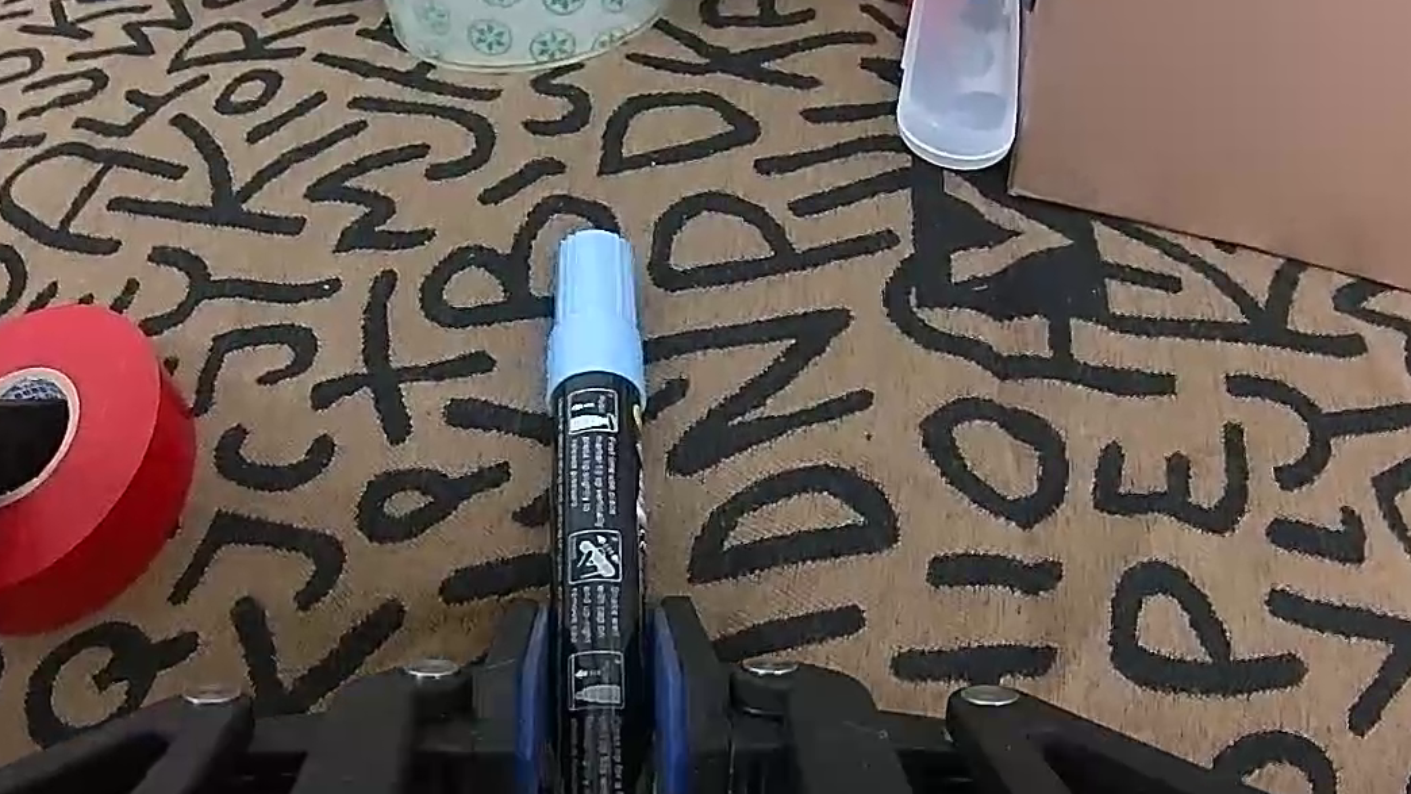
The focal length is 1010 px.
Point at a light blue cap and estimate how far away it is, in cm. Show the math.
Location: (595, 265)
Endpoints: (553, 315), (635, 315)
Apparent size = 635 - 553 = 82 px
Actual size ≈ 1.5 cm
Distance from the camera = focal length * actual size / apparent size = 1010 * 1.5 / 82 = 18.5 cm
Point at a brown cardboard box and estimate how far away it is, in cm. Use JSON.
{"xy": [1331, 22], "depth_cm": 15.3}
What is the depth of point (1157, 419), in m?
0.177
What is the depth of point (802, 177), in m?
0.231
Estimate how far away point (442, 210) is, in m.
0.236
